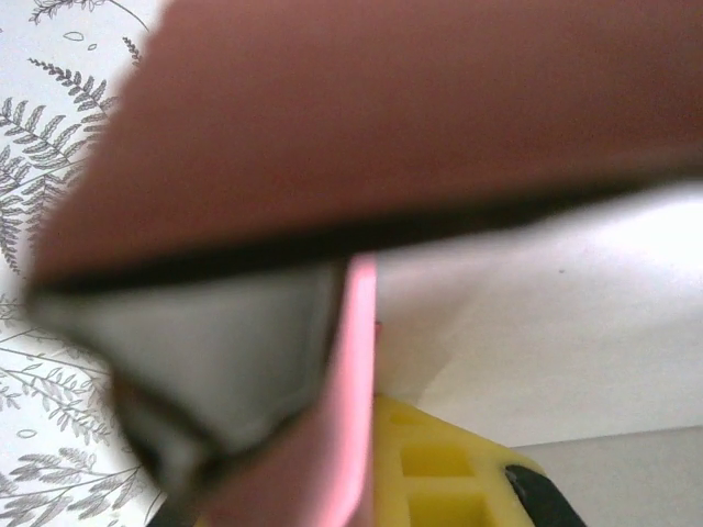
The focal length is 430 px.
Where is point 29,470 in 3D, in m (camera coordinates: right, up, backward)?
(-0.154, -0.097, -0.200)

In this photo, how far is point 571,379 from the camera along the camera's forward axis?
10.9cm

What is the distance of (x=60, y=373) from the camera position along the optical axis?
19.9cm

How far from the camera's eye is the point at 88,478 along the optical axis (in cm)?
20.1

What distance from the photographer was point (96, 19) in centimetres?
19.3

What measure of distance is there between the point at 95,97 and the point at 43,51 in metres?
0.030

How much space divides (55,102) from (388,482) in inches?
8.72

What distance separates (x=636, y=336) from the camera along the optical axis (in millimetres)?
107

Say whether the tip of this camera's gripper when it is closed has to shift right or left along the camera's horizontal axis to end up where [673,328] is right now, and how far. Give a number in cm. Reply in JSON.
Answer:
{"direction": "right", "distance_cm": 7.9}

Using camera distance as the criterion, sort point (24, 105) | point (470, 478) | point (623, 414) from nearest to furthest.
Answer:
point (470, 478), point (623, 414), point (24, 105)

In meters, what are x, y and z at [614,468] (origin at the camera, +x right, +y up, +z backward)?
(0.074, -0.058, -0.120)

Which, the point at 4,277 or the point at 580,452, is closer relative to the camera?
the point at 580,452

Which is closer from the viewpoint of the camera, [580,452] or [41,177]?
[580,452]

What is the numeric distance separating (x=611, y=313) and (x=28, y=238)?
0.234 meters

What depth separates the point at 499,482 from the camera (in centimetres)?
5.9

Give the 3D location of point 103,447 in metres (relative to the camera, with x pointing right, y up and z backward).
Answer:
(-0.119, -0.087, -0.201)

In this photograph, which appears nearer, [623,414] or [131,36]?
[623,414]

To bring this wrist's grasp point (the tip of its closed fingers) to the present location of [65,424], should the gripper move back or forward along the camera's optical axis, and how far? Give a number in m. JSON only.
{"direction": "forward", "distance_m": 0.106}

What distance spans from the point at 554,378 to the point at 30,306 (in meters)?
0.221

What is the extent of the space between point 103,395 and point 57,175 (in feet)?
0.344

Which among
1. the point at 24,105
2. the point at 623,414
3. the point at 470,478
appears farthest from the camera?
the point at 24,105

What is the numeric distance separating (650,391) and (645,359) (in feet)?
0.036

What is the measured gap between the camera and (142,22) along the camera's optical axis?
0.637 feet

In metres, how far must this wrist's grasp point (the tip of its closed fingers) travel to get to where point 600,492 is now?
0.078

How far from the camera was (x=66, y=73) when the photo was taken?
0.194 meters

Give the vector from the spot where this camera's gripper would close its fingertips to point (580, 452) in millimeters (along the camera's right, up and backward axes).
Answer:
(62, -19, -26)

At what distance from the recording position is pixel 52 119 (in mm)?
194
